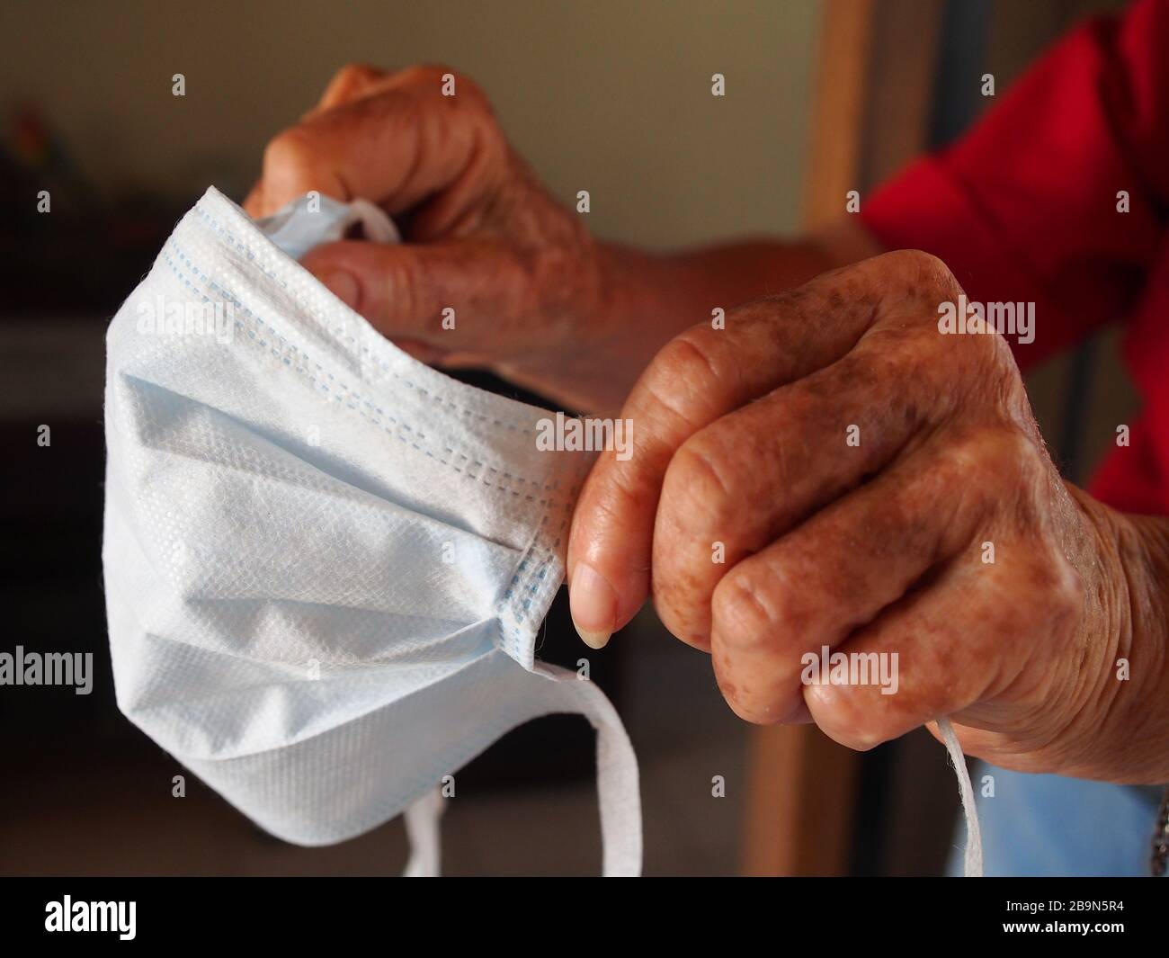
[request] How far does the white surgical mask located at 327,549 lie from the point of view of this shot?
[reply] 27.8 centimetres
